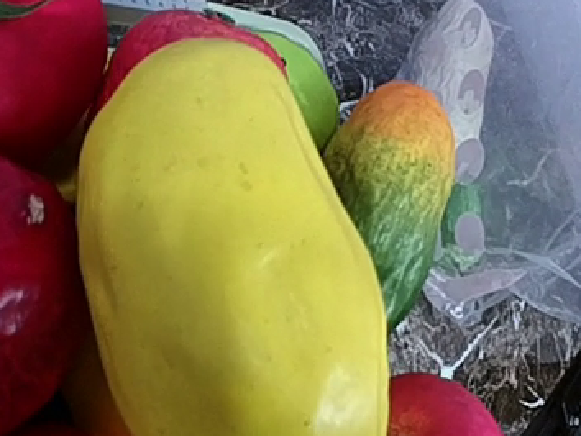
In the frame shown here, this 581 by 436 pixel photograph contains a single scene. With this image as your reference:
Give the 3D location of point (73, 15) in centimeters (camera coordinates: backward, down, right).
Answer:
(-14.0, -5.6, -5.9)

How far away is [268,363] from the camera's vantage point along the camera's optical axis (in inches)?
3.38

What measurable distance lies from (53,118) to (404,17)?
44.0 cm

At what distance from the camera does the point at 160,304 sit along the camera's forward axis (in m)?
0.089

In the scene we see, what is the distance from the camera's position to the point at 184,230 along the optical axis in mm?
90

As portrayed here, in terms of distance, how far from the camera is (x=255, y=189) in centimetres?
9.7

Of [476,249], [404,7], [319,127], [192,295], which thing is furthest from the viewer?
[404,7]

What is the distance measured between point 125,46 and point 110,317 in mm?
89

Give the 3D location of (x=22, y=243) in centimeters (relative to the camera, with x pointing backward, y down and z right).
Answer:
(-9.8, 0.5, -5.1)

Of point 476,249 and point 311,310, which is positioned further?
point 476,249

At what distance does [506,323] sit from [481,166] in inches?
10.70

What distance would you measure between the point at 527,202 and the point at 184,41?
204 millimetres

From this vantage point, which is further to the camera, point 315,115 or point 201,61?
point 315,115

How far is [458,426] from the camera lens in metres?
0.179

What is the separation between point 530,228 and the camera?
26.3 centimetres

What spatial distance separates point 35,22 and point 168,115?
65 millimetres

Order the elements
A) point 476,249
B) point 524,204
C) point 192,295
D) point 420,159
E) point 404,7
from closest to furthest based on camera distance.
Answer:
point 192,295
point 420,159
point 524,204
point 476,249
point 404,7

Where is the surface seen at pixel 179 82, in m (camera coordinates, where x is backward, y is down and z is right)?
(-0.102, -0.025, -0.021)

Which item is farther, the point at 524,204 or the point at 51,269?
the point at 524,204

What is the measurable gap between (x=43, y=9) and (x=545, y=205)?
23.0cm

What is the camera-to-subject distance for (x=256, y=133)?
0.102 metres

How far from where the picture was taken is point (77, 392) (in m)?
0.135

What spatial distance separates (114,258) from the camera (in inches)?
3.65
